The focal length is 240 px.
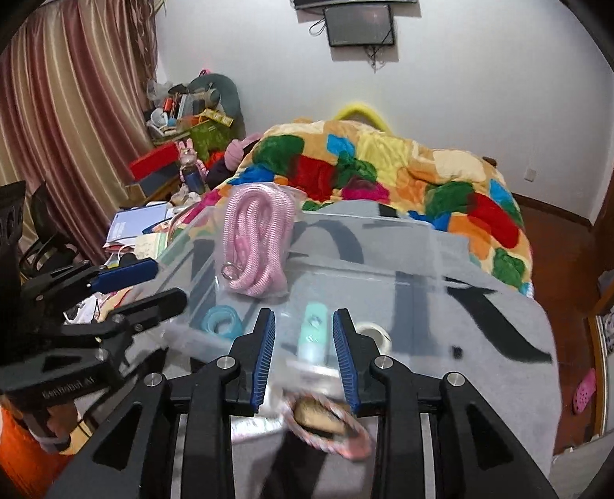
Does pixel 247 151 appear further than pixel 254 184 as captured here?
Yes

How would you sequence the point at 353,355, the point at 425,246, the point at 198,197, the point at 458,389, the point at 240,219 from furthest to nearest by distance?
the point at 198,197
the point at 240,219
the point at 425,246
the point at 353,355
the point at 458,389

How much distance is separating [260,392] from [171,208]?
96.6cm

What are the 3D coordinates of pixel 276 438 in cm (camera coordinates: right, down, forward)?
(-2.3, 14.6, 14.5)

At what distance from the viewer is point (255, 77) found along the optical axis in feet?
4.563

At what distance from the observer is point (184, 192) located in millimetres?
1040

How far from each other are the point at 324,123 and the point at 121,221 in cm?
84.1

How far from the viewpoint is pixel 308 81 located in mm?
1336

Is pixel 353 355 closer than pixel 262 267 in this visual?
Yes

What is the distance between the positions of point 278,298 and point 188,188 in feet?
3.395

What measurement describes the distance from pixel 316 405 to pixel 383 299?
0.130 m

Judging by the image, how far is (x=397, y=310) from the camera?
0.228m

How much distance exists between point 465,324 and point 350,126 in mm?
748

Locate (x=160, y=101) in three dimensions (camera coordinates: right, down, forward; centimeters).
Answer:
(-120.1, -124.9, 146.6)

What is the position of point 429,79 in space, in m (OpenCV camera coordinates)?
(0.744, -1.037, 1.064)

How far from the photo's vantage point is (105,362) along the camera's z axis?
0.231ft

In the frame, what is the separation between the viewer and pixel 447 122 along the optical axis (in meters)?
1.209

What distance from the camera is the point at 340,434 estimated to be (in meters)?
0.140

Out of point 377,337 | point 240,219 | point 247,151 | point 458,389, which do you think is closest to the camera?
point 458,389

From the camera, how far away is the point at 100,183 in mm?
1169

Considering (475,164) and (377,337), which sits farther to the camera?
(475,164)

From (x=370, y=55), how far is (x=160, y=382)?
5.434ft

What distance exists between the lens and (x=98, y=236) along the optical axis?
127.2 centimetres
